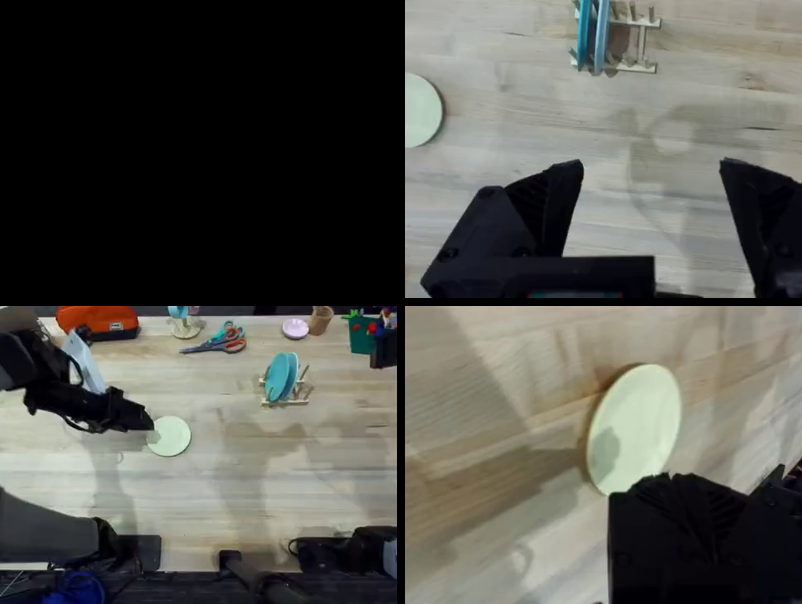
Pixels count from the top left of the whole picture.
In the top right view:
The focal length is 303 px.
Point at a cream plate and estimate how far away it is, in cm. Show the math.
Location: (411, 109)
Opposite edges: (412, 73), (412, 147)
Apparent span = 147 - 73 = 74 px
Real span ≈ 11.4 cm
Distance from the camera = focal length * real span / apparent span = 303 * 11.4 / 74 = 46.7 cm
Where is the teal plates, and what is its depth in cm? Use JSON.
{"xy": [583, 35], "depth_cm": 36.6}
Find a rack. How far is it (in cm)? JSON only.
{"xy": [632, 37], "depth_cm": 46.3}
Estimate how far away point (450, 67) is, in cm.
46.7
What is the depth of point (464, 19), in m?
0.463
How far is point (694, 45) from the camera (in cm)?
46.4
